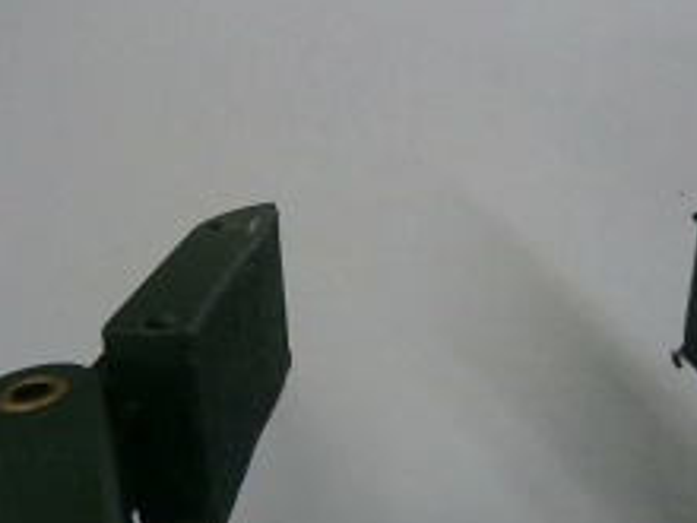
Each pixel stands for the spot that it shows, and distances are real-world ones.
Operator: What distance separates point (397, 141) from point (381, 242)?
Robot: 3.0cm
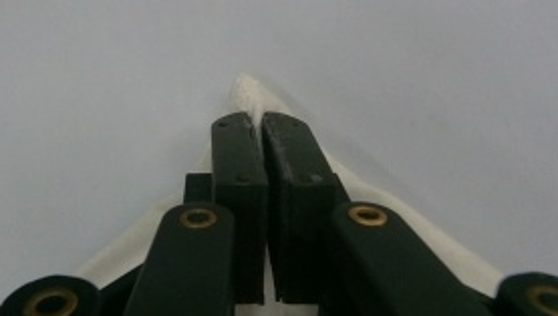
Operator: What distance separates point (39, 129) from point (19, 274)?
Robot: 4.1cm
